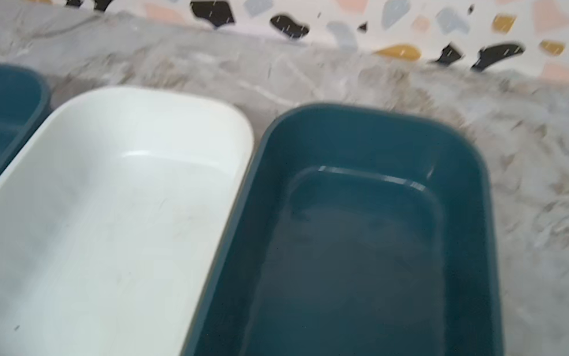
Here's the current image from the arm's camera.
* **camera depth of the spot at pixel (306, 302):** 27cm
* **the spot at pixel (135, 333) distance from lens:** 27cm
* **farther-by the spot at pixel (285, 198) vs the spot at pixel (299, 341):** 6cm
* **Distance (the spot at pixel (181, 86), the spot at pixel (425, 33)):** 28cm
